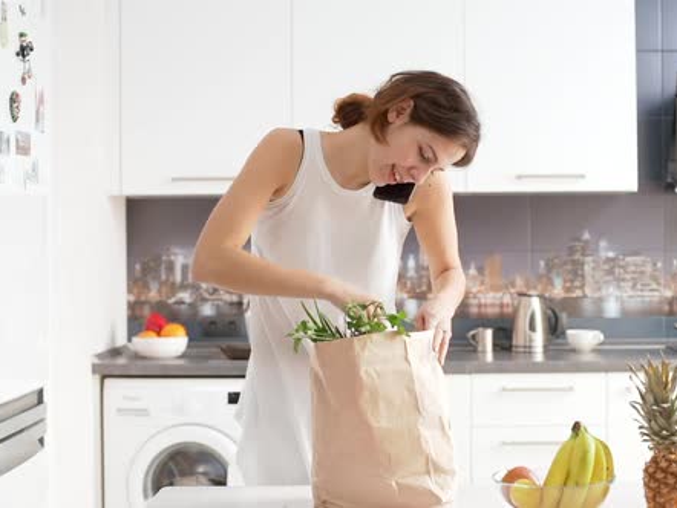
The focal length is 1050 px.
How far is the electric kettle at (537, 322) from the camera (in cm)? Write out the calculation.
Opposite edges: (537, 293), (537, 352)
True span ≈ 19.9 cm
Apparent span = 352 - 293 = 59 px
Distance = focal length · true span / apparent span = 1050 · 19.9 / 59 = 354.2 cm
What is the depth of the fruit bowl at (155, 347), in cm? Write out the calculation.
Opposite edges: (128, 346), (187, 346)
True span ≈ 19.3 cm
Apparent span = 187 - 128 = 59 px
Distance = focal length · true span / apparent span = 1050 · 19.3 / 59 = 343.5 cm
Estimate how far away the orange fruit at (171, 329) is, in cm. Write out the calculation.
Opposite edges: (158, 334), (187, 334)
True span ≈ 9.7 cm
Apparent span = 187 - 158 = 29 px
Distance = focal length · true span / apparent span = 1050 · 9.7 / 29 = 351.2 cm
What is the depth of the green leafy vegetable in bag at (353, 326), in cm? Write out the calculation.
Opposite edges: (287, 334), (405, 316)
True span ≈ 16.2 cm
Apparent span = √((405 - 287)² + (334 - 316)²) = 119 px
Distance = focal length · true span / apparent span = 1050 · 16.2 / 119 = 142.9 cm
